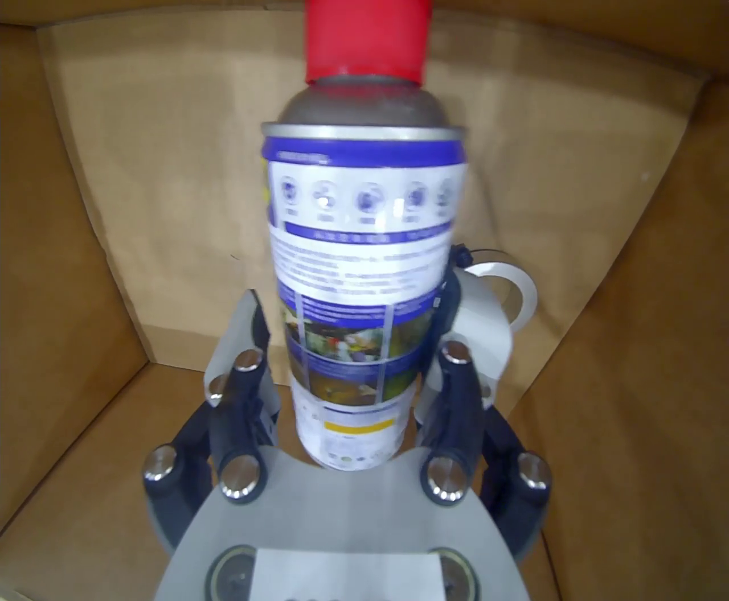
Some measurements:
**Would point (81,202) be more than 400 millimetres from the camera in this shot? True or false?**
false

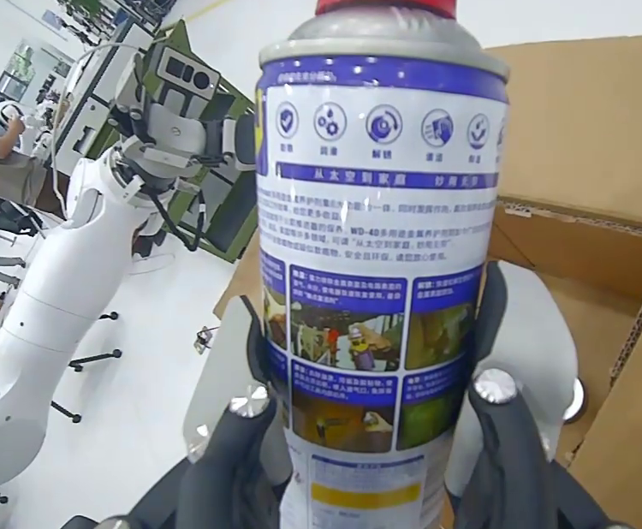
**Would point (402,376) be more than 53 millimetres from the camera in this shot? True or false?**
true

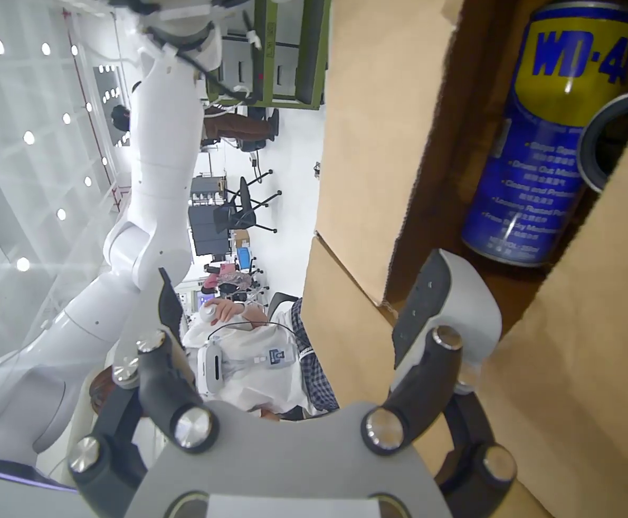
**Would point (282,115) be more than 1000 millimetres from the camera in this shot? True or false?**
true

